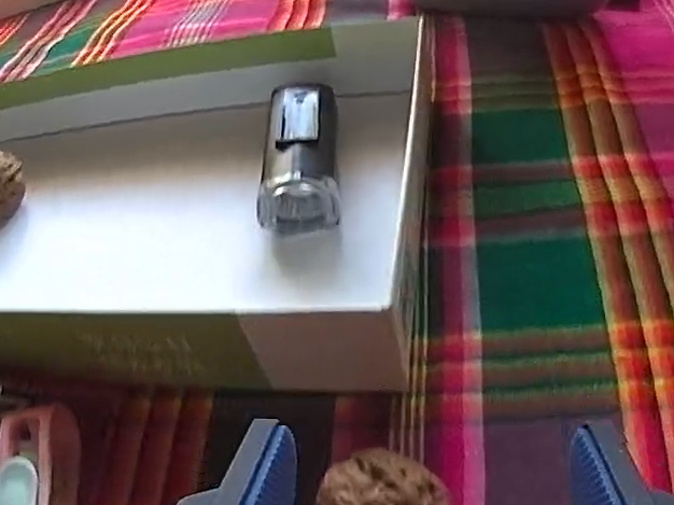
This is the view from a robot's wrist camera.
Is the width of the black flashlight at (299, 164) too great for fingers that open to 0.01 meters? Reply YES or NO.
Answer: YES
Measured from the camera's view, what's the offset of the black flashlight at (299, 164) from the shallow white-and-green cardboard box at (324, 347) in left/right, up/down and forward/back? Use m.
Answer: Left 0.016 meters, up 0.053 meters, forward 0.051 meters
